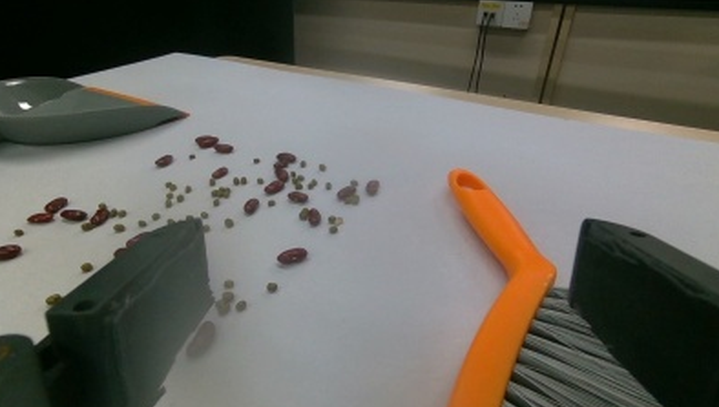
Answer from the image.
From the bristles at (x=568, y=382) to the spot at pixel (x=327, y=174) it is 0.199 m.
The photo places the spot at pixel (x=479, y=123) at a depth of 0.382 m.
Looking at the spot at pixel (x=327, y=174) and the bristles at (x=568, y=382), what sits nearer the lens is the bristles at (x=568, y=382).
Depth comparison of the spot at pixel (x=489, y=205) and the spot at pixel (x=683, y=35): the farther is the spot at pixel (x=683, y=35).
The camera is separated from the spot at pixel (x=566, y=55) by 1.318 m.
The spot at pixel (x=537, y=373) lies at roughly 0.151 m from the camera.
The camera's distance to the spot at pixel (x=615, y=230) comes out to 0.076 m.
